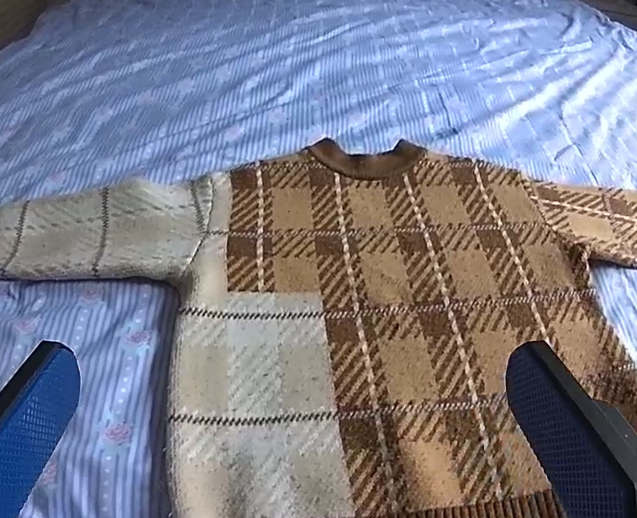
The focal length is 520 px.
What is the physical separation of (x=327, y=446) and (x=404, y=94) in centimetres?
51.7

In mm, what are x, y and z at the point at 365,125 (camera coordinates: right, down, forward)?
(62, -170, 649)

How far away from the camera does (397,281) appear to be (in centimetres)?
46.4

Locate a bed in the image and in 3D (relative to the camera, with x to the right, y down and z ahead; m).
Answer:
(299, 65), at (-0.029, -0.310, 0.793)

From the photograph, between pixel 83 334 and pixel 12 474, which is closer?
pixel 12 474

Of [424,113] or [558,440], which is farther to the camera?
[424,113]

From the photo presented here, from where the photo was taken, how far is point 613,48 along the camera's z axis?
1.09 m

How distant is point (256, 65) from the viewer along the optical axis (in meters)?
0.80

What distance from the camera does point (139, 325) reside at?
41.7 centimetres

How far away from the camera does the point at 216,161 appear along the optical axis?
57.6 centimetres

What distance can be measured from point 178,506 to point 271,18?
3.138 feet

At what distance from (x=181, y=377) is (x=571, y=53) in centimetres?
101.8

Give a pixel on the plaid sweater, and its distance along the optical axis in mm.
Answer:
(383, 342), 422 mm

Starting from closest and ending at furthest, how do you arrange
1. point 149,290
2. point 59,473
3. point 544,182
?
1. point 59,473
2. point 149,290
3. point 544,182

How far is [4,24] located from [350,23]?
1671 mm

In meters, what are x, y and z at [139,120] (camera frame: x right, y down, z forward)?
(-0.245, -0.186, 0.659)

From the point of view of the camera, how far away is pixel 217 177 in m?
0.55

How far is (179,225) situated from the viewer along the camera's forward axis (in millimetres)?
497

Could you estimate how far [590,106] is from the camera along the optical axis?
2.483ft
